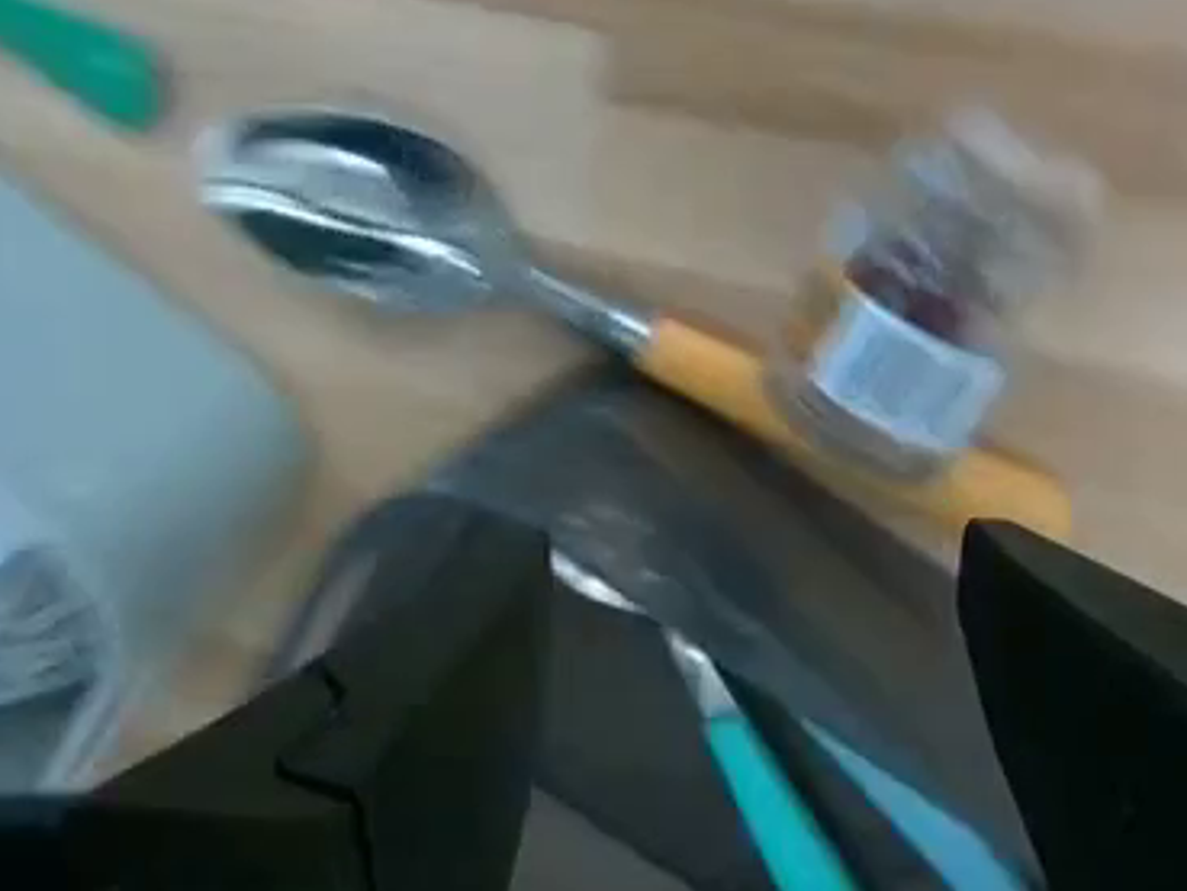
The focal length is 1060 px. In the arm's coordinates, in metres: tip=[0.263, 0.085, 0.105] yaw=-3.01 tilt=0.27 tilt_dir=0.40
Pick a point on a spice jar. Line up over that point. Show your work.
Spice jar: pixel (1002, 204)
Spot straight below the gripper: (859, 326)
Offset right in the image: about 0.022 m
Offset up in the image: about 0.014 m
Image right, in the arm's axes = (cos(yaw), sin(yaw)) = (cos(-3.01), sin(-3.01)) = (-0.991, -0.131)
Image up, in the arm's axes = (-sin(yaw), cos(yaw)) = (0.131, -0.991)
Move = offset right * image right + offset up * image up = 0.022 * (-0.991, -0.131) + 0.014 * (0.131, -0.991) = (-0.020, -0.017) m
Goal = tip + move = (0.263, 0.085) + (-0.020, -0.017) = (0.243, 0.068) m
Length of the move = sqrt((-0.020)^2 + (-0.017)^2) = 0.026 m
Lined up to begin with (within 0.02 m)? 0.026 >= 0.02, so no
